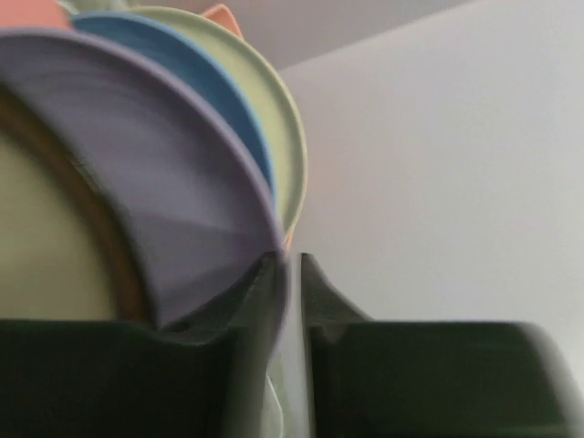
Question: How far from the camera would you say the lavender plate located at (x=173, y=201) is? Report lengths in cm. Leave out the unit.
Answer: 17.5

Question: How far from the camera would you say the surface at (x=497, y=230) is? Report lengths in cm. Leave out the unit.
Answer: 53.8

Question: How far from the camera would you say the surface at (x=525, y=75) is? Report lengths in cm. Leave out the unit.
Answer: 52.9

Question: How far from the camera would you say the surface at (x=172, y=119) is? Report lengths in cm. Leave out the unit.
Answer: 16.5

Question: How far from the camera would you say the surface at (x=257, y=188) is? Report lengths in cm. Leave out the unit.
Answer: 17.1

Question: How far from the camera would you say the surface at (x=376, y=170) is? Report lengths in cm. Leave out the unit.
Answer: 60.3

